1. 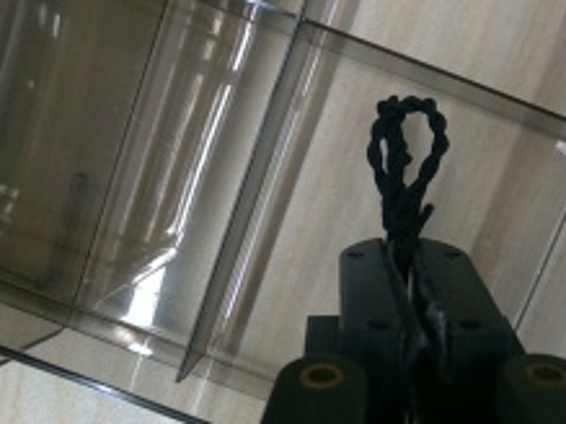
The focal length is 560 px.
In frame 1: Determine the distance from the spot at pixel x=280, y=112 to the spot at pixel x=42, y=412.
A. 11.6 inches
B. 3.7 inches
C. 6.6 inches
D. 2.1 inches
B

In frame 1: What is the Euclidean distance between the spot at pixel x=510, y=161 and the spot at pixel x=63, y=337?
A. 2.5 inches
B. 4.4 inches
B

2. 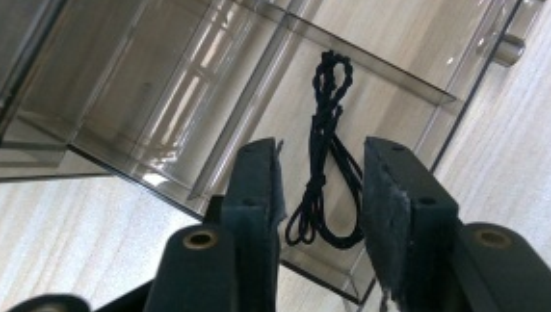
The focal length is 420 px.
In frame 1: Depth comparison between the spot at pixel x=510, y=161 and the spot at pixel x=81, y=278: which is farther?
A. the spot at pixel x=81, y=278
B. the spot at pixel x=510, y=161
A

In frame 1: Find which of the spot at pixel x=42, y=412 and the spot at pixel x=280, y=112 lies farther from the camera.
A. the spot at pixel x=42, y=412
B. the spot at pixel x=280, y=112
A

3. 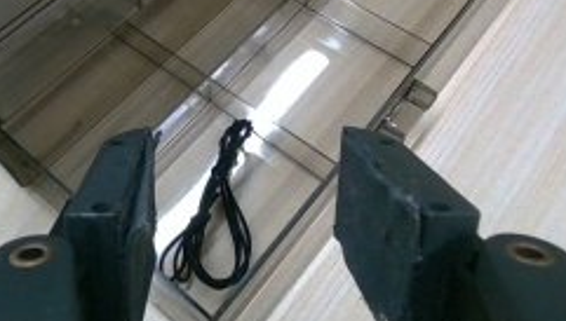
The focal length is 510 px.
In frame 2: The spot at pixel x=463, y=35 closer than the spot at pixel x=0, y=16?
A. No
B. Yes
A

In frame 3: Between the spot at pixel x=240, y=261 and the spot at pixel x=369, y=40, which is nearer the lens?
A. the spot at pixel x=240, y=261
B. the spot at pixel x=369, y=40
A

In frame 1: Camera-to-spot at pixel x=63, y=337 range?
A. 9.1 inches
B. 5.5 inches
B

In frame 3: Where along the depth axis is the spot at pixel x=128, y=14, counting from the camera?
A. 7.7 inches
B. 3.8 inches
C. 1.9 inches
A

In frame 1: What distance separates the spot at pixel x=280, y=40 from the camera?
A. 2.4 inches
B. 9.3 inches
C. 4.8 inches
C

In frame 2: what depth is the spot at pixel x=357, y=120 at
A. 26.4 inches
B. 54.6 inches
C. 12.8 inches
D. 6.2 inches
D

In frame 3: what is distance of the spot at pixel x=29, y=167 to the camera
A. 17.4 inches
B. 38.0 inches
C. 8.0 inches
C

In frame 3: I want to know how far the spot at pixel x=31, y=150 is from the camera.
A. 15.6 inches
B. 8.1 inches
B

